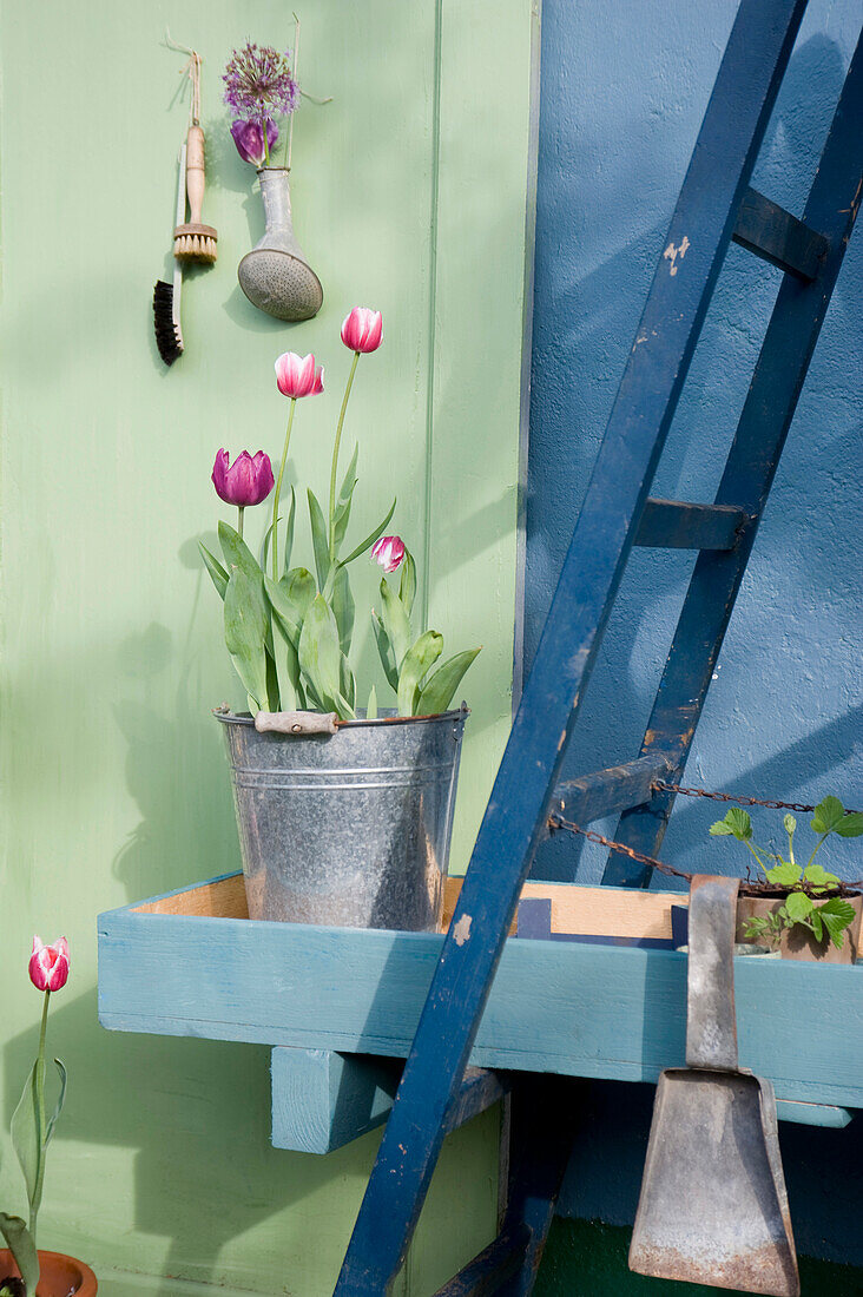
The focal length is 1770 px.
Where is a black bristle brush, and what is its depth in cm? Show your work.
Location: (175, 289)
Endpoints: (166, 362), (184, 142)
Apparent size = sqrt((184 - 166)^2 + (362 - 142)^2) = 221 px
Actual size ≈ 30.7 cm
Depth = focal length * actual size / apparent size = 1770 * 30.7 / 221 = 245.9 cm
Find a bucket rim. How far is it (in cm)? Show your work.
Location: (353, 724)
Endpoints: (221, 722), (467, 716)
Apparent size = sqrt((467 - 221)^2 + (722 - 716)^2) = 246 px
Actual size ≈ 27.9 cm
Depth = focal length * actual size / apparent size = 1770 * 27.9 / 246 = 200.7 cm
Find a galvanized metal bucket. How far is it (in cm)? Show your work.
Location: (348, 818)
Endpoints: (239, 829), (452, 811)
Apparent size = sqrt((452 - 239)^2 + (829 - 811)^2) = 214 px
Actual size ≈ 23.9 cm
Depth = focal length * actual size / apparent size = 1770 * 23.9 / 214 = 197.7 cm
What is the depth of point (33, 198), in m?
2.559
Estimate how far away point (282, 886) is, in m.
1.983
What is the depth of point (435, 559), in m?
2.359
